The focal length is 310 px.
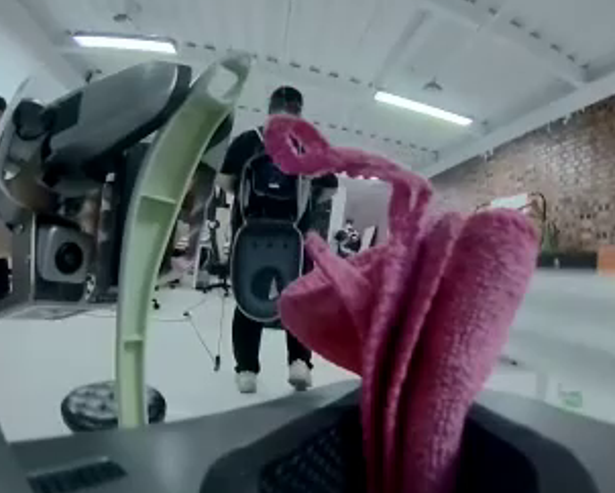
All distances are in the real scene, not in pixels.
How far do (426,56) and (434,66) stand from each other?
17.4 centimetres

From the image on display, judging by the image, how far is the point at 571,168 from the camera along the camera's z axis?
2077 millimetres

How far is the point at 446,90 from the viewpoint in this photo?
308.9 centimetres

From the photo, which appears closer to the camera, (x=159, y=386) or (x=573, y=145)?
(x=159, y=386)

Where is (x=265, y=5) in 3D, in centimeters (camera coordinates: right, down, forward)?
(-50.8, -215.4, 243.8)

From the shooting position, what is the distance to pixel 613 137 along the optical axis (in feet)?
5.256

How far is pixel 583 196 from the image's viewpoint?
1930 millimetres

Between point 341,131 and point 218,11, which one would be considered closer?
point 218,11

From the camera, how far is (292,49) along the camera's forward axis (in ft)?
10.059

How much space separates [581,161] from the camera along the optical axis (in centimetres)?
195.2

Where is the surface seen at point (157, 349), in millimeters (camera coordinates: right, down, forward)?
(-1062, 703, 2140)

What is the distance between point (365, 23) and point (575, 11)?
5.934 feet

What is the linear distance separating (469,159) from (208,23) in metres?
3.687

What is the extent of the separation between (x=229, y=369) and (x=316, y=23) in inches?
116.23

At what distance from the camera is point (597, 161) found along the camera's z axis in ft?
5.834

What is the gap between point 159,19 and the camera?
9.324 feet

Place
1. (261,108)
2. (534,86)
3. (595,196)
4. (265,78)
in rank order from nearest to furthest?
(595,196) < (534,86) < (265,78) < (261,108)

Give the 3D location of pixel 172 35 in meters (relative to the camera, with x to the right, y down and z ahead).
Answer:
(-1.657, -2.290, 3.114)

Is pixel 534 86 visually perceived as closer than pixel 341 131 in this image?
Yes

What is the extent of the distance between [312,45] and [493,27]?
1.826 m

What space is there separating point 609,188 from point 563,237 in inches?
25.00

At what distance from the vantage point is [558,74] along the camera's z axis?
1.910 metres

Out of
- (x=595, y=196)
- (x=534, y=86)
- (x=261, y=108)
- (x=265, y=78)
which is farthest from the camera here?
(x=261, y=108)
